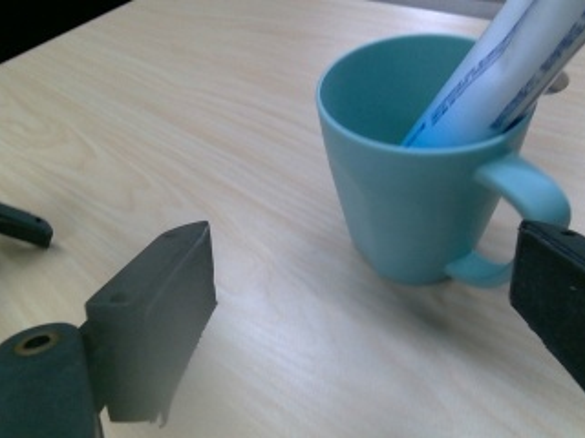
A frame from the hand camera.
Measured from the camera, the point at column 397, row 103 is 20.3 centimeters away.
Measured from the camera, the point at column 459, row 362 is 18.0 centimeters away.
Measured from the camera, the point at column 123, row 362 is 6.9 centimeters away.
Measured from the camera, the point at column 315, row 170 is 28.5 centimeters away.
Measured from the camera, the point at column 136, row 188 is 30.8 centimeters away.
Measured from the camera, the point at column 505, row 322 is 18.7 centimeters away.
